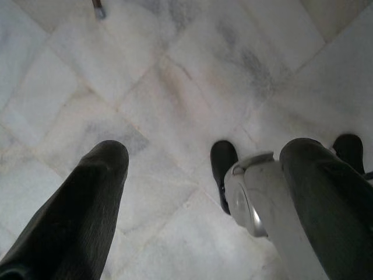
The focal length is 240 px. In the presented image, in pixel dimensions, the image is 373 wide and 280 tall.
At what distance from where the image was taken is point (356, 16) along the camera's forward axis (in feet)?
1.865

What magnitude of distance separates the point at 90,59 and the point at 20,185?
39.6 centimetres

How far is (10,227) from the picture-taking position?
25.98 inches

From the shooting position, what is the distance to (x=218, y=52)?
0.593 m

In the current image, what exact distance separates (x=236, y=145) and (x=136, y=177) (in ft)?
0.892

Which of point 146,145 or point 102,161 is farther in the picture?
point 146,145

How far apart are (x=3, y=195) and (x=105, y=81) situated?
42.8 cm

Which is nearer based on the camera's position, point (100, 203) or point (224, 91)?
point (100, 203)

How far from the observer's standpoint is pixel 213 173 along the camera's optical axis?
60.5cm

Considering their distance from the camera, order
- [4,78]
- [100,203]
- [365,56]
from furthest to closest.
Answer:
[4,78], [365,56], [100,203]

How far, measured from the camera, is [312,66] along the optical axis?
580 millimetres

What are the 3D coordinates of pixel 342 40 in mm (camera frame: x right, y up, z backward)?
(373, 241, -572)

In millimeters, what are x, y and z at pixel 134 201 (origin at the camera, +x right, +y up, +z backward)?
(-144, -161, -629)

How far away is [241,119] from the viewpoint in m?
0.599

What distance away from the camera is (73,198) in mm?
63

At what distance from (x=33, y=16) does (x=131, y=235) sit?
0.635 m

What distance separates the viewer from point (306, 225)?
83mm

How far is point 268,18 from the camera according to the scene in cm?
58.1

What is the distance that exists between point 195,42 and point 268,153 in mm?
398

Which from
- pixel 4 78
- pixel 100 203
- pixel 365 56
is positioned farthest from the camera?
pixel 4 78

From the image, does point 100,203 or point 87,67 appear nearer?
point 100,203

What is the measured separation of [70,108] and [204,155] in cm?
37.3

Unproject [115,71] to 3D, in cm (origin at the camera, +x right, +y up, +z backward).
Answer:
(-19.0, 17.7, -61.3)
